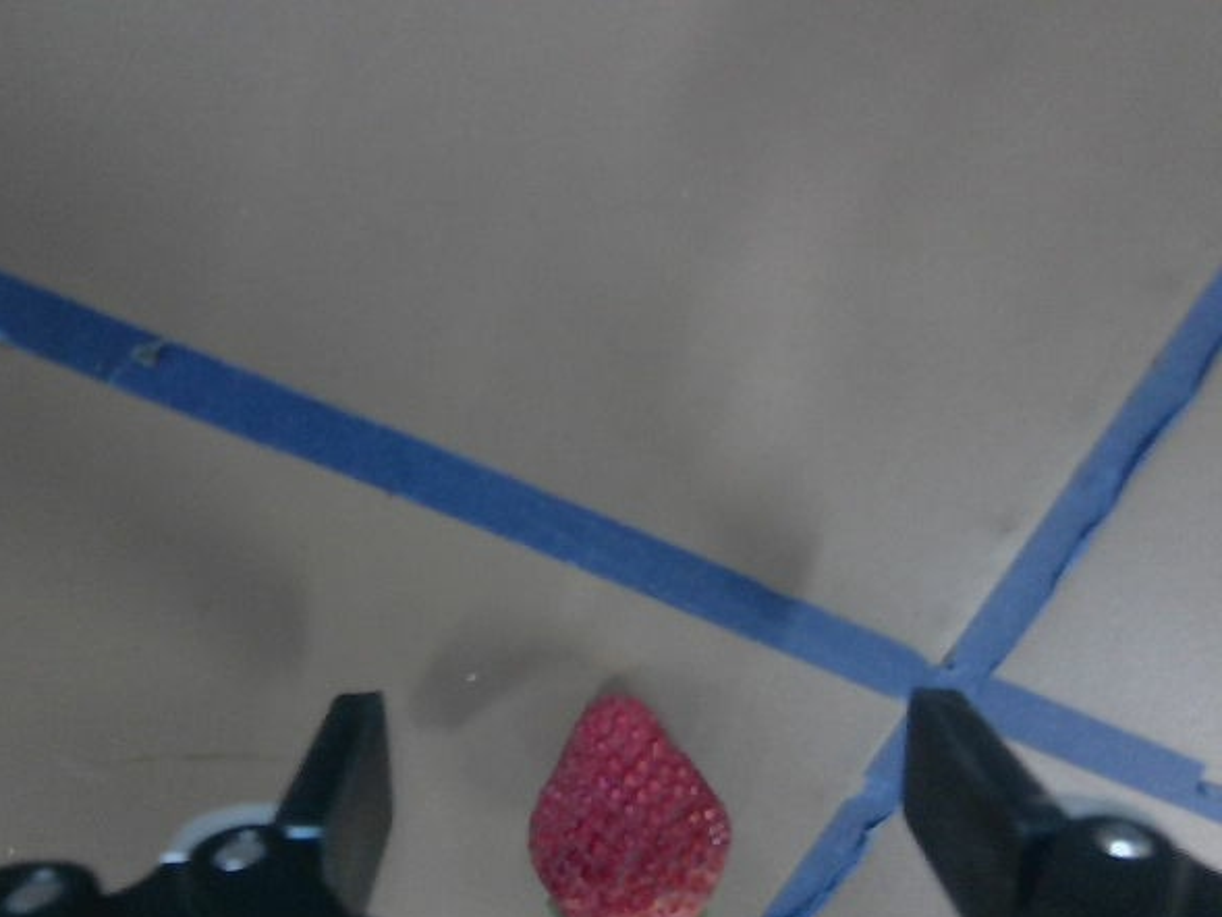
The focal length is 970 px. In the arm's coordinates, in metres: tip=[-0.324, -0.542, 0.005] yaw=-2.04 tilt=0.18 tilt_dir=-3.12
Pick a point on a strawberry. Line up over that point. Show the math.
Strawberry: at (629, 826)
Where the gripper would land: (643, 729)
Error right in the image: about -0.004 m
Error up in the image: about -0.004 m
Image right, in the arm's axes = (cos(yaw), sin(yaw)) = (cos(-2.04), sin(-2.04)) = (-0.452, -0.892)
Image up, in the arm's axes = (-sin(yaw), cos(yaw)) = (0.892, -0.452)
Move = error right * image right + error up * image up = -0.004 * (-0.452, -0.892) + (-0.004) * (0.892, -0.452) = (-0.002, 0.005) m
Goal = tip + move = (-0.324, -0.542) + (-0.002, 0.005) = (-0.326, -0.537) m
Length of the move = sqrt((-0.002)^2 + 0.005^2) = 0.005 m
Lined up to begin with (within 0.02 m)? 0.005 < 0.02, so yes
